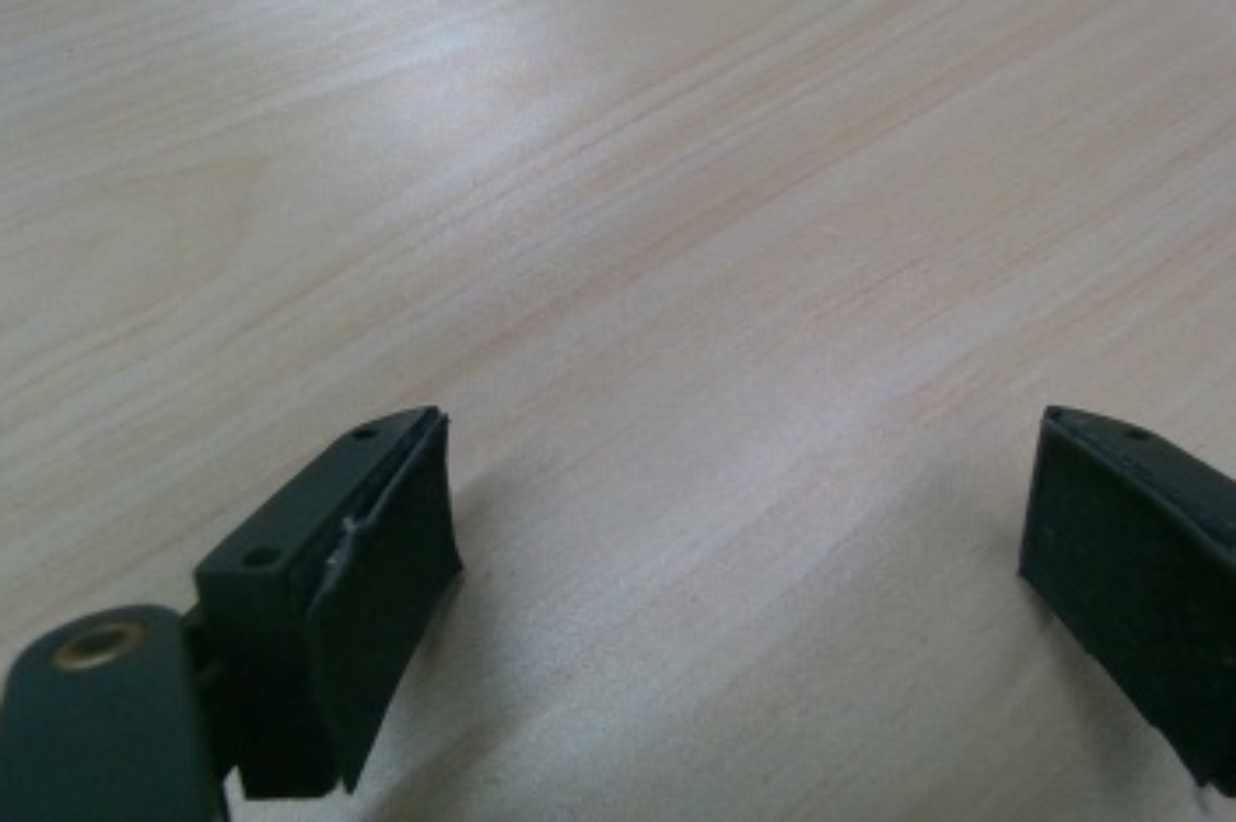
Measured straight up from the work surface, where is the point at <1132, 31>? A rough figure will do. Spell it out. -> Zero centimetres.
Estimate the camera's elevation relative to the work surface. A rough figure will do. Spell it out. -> Eleven centimetres.
